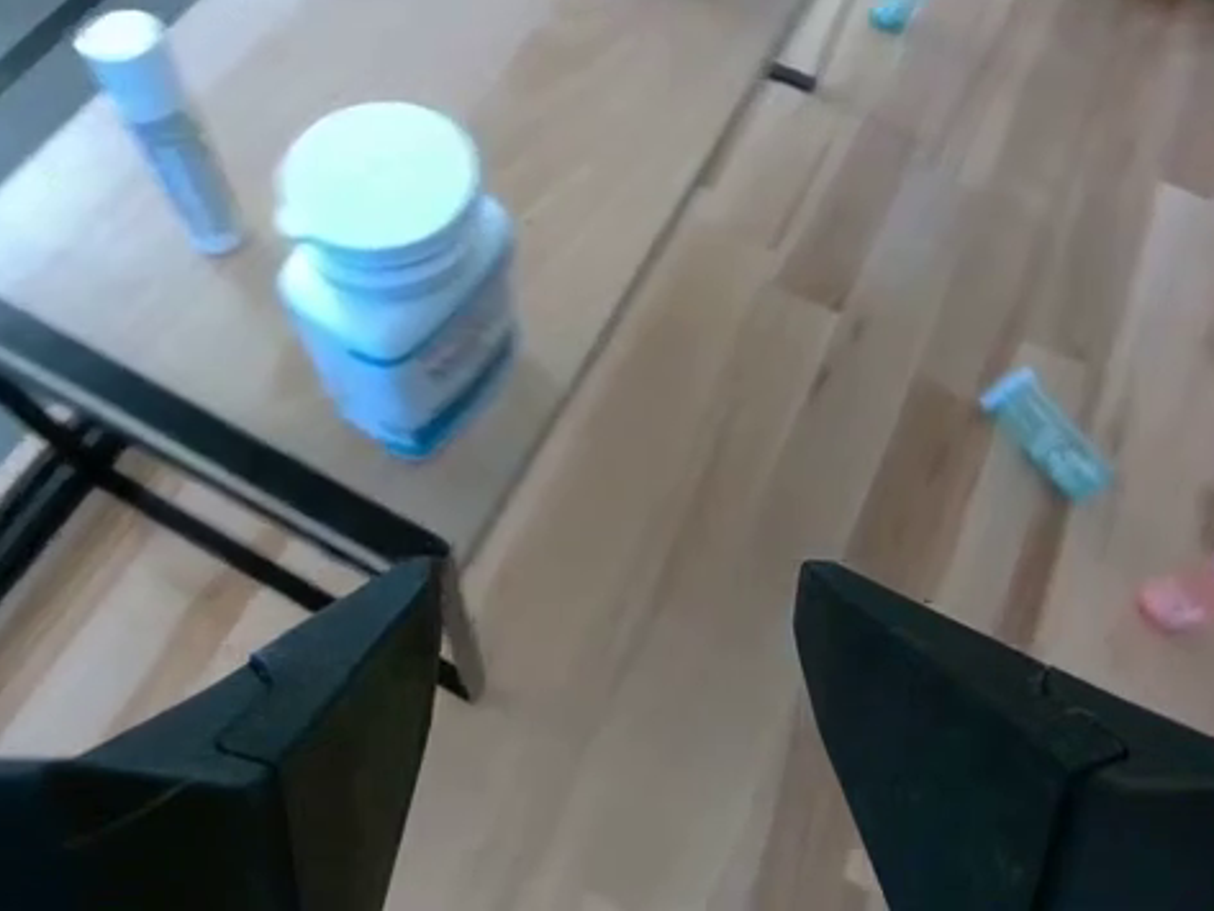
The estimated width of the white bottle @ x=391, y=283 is 5 cm.
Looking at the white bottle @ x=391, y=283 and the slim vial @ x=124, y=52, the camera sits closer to the white bottle.
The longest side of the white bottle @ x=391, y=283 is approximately 8 cm.
